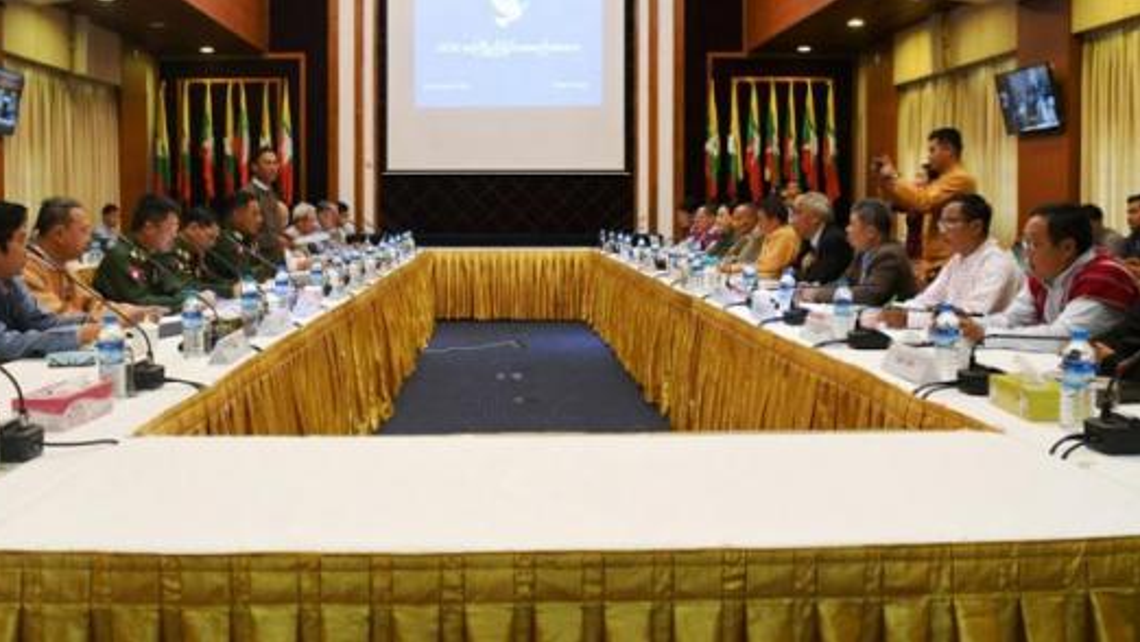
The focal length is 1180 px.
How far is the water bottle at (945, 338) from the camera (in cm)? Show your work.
Edge pixels: (940, 305), (954, 379)
Actual size across the view ≈ 16.0 cm
Apparent size = √((954 − 940)² + (379 − 305)²) = 75 px
Distance from the camera = focal length × actual size ÷ apparent size = 1180 × 16.0 ÷ 75 = 251.7 cm
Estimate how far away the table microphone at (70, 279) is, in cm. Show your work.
Edge pixels: (28, 246), (162, 385)
Actual size across the view ≈ 38.5 cm
Apparent size = √((162 − 28)² + (385 − 246)²) = 193 px
Distance from the camera = focal length × actual size ÷ apparent size = 1180 × 38.5 ÷ 193 = 235.4 cm
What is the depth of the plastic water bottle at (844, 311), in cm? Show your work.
Edge pixels: (842, 282), (842, 340)
Actual size across the view ≈ 15.8 cm
Apparent size = 340 − 282 = 58 px
Distance from the camera = focal length × actual size ÷ apparent size = 1180 × 15.8 ÷ 58 = 321.4 cm
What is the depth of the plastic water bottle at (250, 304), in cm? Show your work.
Edge pixels: (249, 278), (254, 336)
Actual size across the view ≈ 16.5 cm
Apparent size = √((254 − 249)² + (336 − 278)²) = 58 px
Distance from the camera = focal length × actual size ÷ apparent size = 1180 × 16.5 ÷ 58 = 335.7 cm
